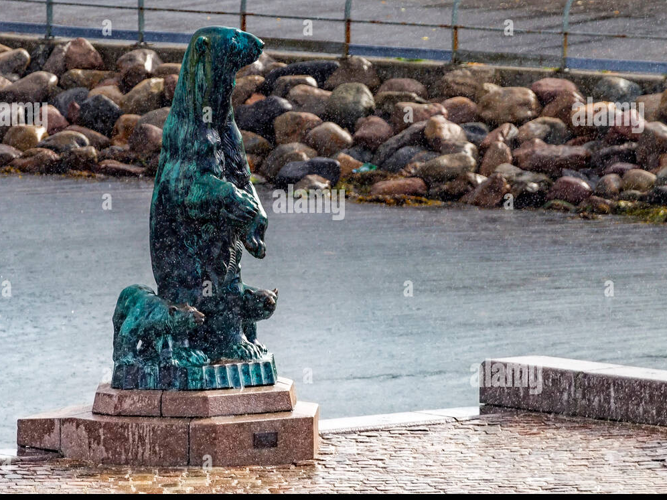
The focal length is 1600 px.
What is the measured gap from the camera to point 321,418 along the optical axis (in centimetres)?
1011

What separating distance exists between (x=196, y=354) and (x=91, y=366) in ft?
11.6

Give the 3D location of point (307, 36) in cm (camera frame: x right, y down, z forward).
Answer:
(-46, -371, 2768)

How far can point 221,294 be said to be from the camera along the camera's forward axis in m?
8.33

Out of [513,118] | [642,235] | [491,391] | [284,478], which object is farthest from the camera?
[513,118]

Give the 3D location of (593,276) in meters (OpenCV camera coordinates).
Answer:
(2.48, 0.25, 15.28)

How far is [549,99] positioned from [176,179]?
15063mm

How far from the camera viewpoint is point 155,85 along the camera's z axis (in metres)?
24.7

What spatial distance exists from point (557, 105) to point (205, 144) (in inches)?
578

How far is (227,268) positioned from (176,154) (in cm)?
66

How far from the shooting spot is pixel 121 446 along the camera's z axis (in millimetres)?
8065

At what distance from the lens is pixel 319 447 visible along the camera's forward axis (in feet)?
28.1

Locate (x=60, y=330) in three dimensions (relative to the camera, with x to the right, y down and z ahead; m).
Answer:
(-2.19, 0.65, 12.77)

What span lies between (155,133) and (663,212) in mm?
7748

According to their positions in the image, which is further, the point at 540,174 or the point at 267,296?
the point at 540,174

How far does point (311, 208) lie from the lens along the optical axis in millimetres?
20025

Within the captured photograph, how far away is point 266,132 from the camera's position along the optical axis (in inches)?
929

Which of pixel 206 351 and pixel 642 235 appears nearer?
pixel 206 351

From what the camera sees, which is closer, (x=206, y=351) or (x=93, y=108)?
(x=206, y=351)

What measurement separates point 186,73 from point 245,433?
6.18 feet

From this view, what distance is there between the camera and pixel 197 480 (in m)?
7.73

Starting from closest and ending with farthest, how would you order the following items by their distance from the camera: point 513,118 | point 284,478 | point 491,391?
point 284,478 < point 491,391 < point 513,118

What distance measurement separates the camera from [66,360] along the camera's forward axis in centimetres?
1175
